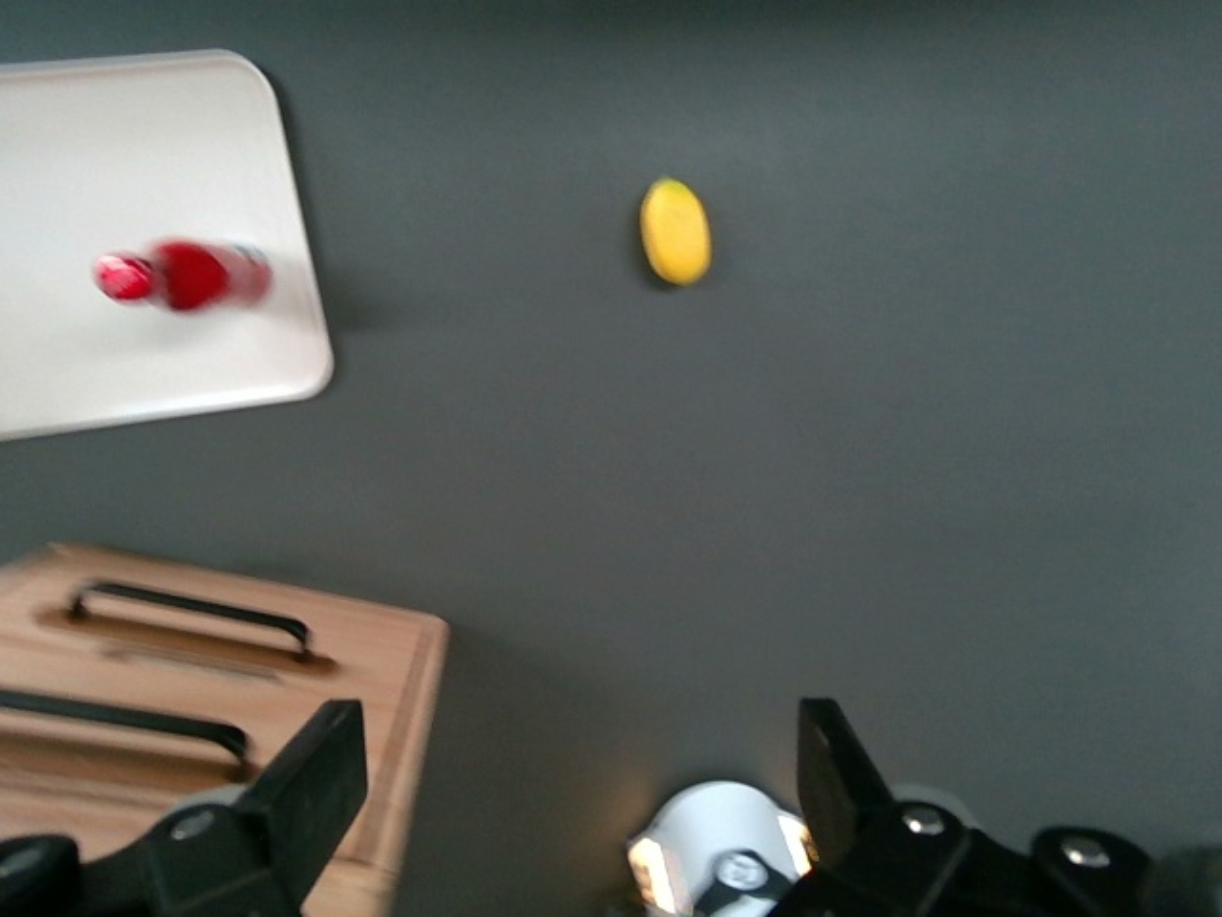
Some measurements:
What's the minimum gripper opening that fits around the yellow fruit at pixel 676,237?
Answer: 5.6 centimeters.
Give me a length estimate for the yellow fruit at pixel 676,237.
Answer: 8.6 centimeters.
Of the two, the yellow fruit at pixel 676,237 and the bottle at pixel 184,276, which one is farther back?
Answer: The yellow fruit.
